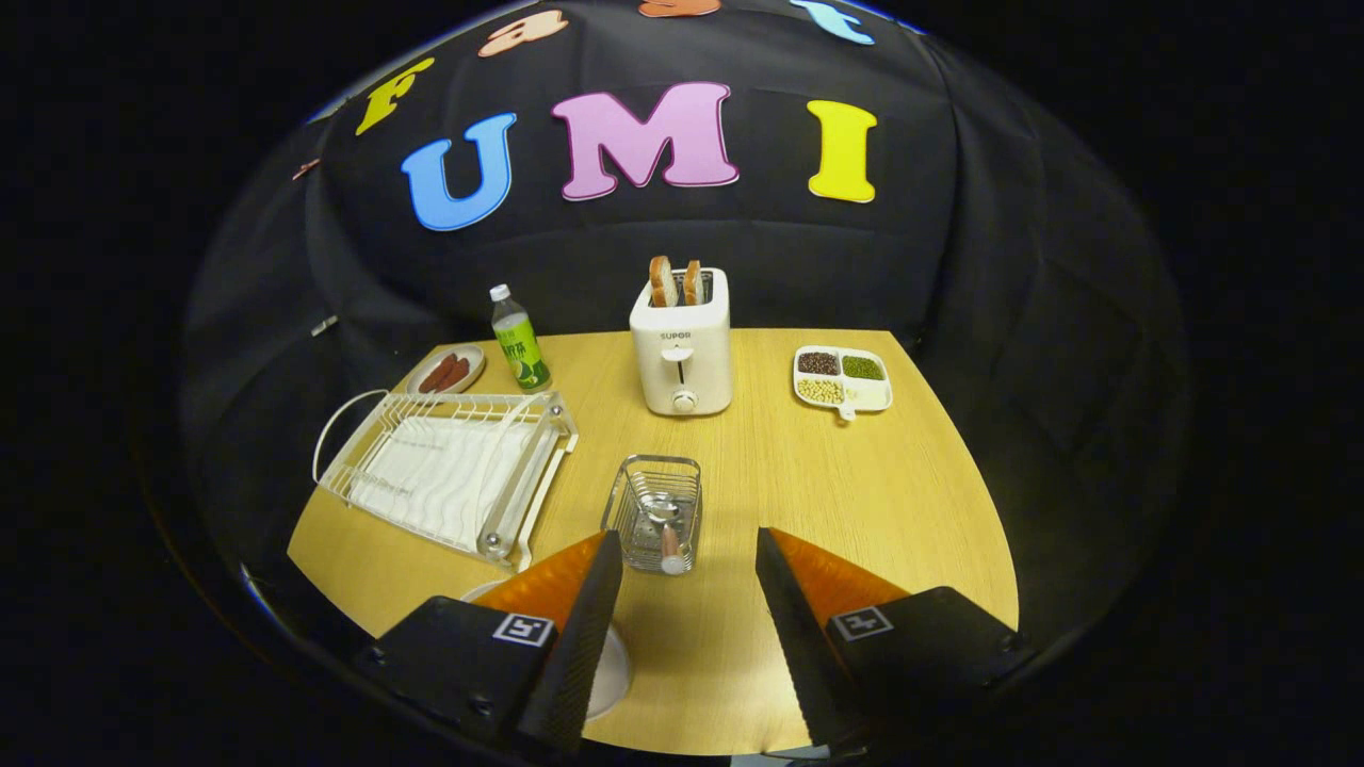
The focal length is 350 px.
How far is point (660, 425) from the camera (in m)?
0.475
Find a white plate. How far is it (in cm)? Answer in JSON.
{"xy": [471, 353], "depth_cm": 66.4}
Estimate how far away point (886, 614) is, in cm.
6.3
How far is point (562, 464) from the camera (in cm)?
42.5
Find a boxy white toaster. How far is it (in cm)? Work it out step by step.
Location: (679, 333)
Opposite edges: (634, 344), (729, 340)
Size in the image = √((729 − 634)² + (344 − 340)²) = 95 px
Physical size ≈ 11.4 cm
Depth = focal length × physical size / size in the image = 350 × 11.4 / 95 = 42.0 cm
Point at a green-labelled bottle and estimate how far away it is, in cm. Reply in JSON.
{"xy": [514, 328], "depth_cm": 47.7}
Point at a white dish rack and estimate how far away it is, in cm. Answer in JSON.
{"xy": [448, 459], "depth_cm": 42.5}
